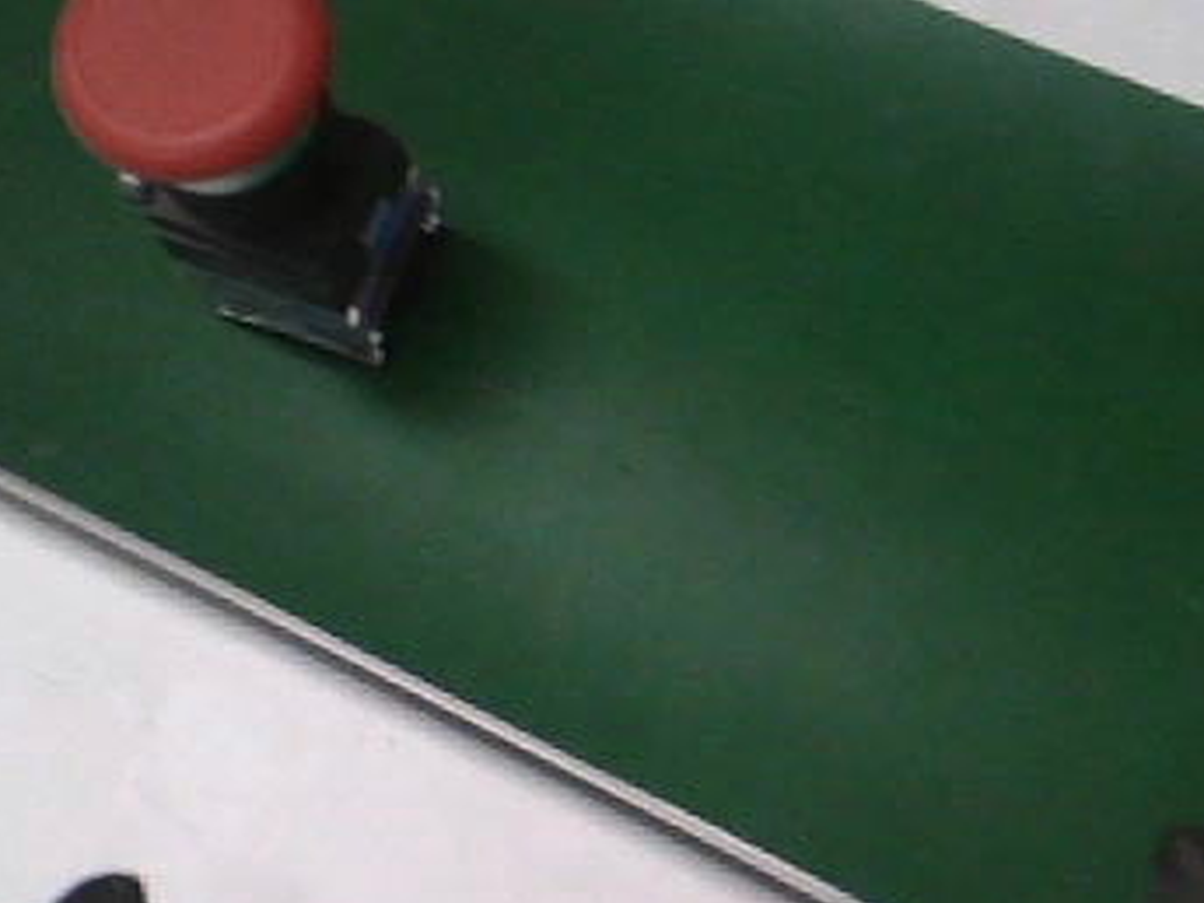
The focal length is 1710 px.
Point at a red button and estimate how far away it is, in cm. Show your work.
Location: (197, 29)
Endpoints: (54, 54), (330, 54)
Span in pixels = 330 − 54 = 276 px
Actual span ≈ 3.4 cm
Depth = focal length × actual span / span in pixels = 1710 × 3.4 / 276 = 21.1 cm
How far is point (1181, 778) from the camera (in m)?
0.265
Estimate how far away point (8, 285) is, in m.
0.301
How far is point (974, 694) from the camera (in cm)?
27.1
